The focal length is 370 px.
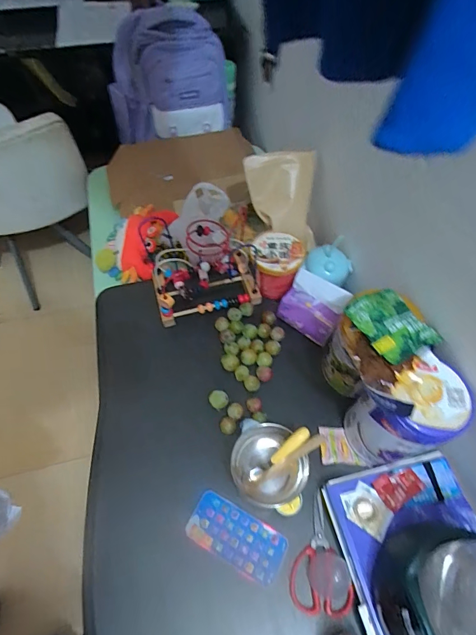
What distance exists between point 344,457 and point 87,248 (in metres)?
1.332

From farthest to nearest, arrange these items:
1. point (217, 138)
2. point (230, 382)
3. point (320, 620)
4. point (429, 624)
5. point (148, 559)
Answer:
point (217, 138) → point (230, 382) → point (148, 559) → point (320, 620) → point (429, 624)

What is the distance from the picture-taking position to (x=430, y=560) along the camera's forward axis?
458 mm

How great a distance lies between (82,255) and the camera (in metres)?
1.532

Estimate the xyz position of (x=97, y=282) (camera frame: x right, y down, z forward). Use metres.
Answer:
(-0.366, -0.091, 0.960)

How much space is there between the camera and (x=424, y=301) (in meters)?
1.244

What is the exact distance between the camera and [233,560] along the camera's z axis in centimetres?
57.2

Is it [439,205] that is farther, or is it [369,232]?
[369,232]

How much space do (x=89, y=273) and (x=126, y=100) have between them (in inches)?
25.73

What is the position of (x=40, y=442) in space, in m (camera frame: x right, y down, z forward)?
(-0.670, 0.425, 1.254)

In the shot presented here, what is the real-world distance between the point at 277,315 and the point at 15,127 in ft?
2.824

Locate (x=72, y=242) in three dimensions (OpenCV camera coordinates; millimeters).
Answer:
(-666, -303, 1486)

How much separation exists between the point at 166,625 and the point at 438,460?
0.498 m

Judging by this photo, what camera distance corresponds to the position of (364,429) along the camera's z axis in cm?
62.3

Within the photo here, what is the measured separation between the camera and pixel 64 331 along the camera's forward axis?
1.439 meters

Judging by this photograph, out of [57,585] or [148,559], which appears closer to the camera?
[148,559]

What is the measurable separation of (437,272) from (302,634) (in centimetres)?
106.0

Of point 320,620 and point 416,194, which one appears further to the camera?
point 416,194

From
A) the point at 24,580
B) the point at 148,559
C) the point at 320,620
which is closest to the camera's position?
the point at 320,620

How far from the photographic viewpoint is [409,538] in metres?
0.530

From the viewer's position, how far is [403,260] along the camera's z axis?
1.226m

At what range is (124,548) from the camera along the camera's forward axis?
61.1 cm

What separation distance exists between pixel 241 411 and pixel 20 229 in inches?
39.30
